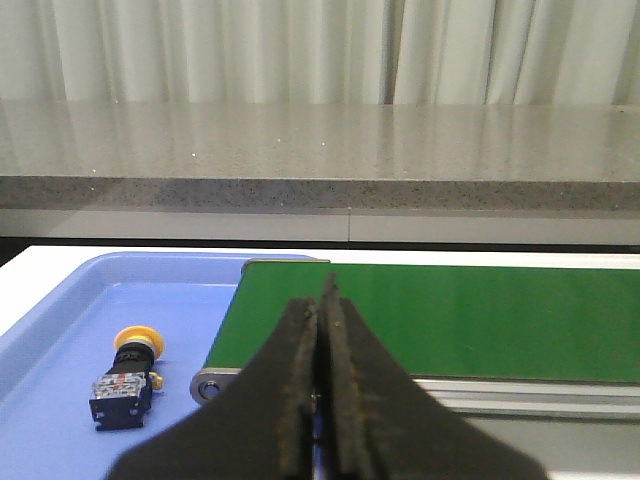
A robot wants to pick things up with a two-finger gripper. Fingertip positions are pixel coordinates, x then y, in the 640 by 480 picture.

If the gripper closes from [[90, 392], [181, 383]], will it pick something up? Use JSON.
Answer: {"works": true}

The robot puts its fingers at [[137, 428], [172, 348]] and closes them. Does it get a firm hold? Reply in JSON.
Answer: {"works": true}

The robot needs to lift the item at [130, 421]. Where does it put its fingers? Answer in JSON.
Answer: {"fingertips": [[74, 400], [188, 386]]}

